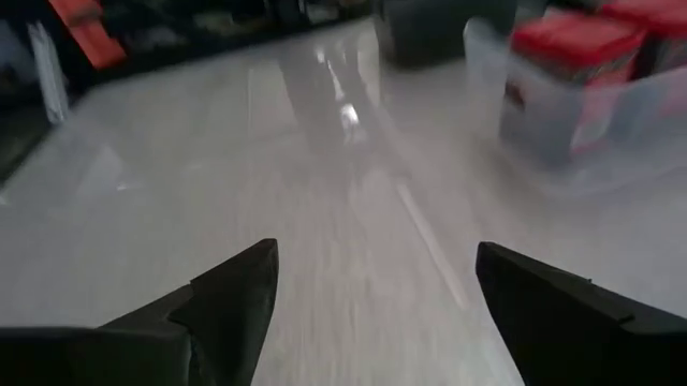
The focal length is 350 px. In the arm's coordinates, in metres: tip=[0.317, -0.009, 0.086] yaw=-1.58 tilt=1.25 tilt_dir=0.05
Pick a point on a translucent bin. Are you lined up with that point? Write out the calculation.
Translucent bin: pixel (630, 156)
Spot straight below the gripper: (400, 375)
Error right in the image ≈ 0.181 m
Error up in the image ≈ 0.135 m
Image right, in the arm's axes = (cos(yaw), sin(yaw)) = (cos(-1.58), sin(-1.58)) = (-0.009, -1.000)
Image up, in the arm's axes = (-sin(yaw), cos(yaw)) = (1.000, -0.009)
Move = error right × image right + error up × image up = 0.181 × (-0.009, -1.000) + 0.135 × (1.000, -0.009) = (0.133, -0.182) m
Target = tip + move = (0.317, -0.009) + (0.133, -0.182) = (0.450, -0.191) m
Distance to move = √(0.133² + (-0.182)²) = 0.225 m
Lined up (within 0.02 m)? 0.225 ≥ 0.02, so no
